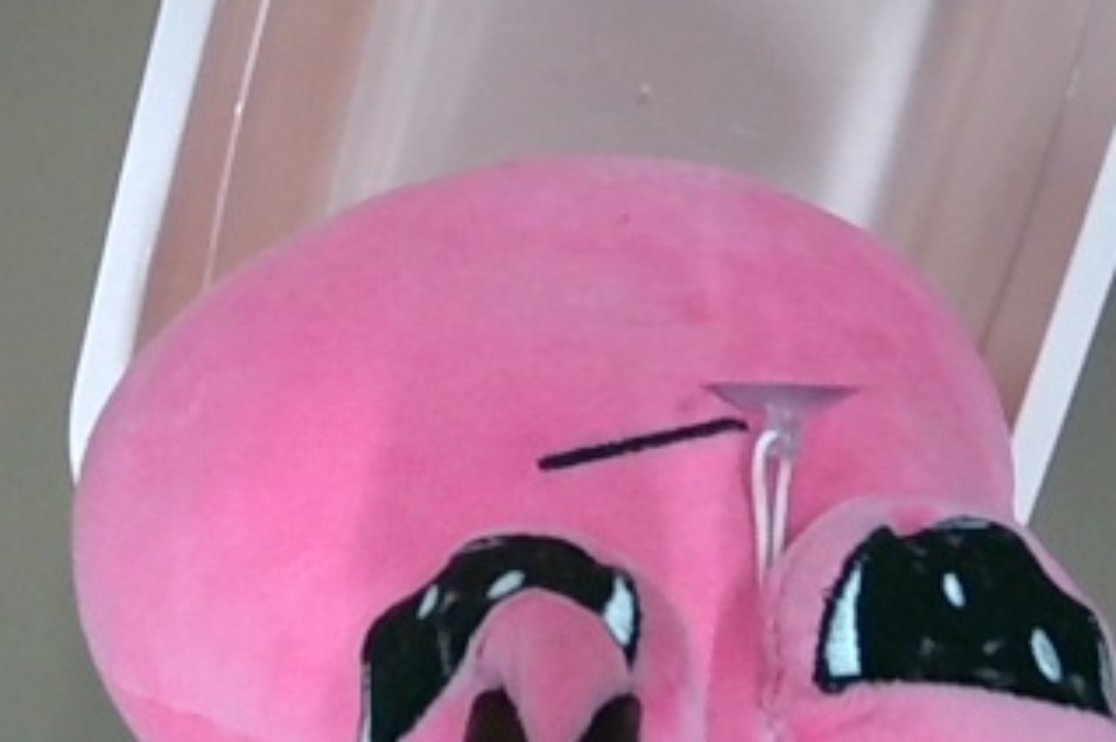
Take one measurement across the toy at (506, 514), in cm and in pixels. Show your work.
Real size ≈ 14.4 cm
Endpoints: (82, 480), (1048, 558)
Size in the image = √((1048 - 82)² + (558 - 480)²) = 969 px
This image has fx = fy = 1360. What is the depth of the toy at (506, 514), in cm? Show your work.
Distance from the camera = focal length · real size / size in the image = 1360 · 14.4 / 969 = 20.2 cm
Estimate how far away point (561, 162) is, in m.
0.234
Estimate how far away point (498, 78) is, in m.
0.449
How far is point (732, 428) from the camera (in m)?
0.203
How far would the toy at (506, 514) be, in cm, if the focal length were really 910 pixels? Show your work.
Distance from the camera = focal length · real size / size in the image = 910 · 14.4 / 969 = 13.5 cm
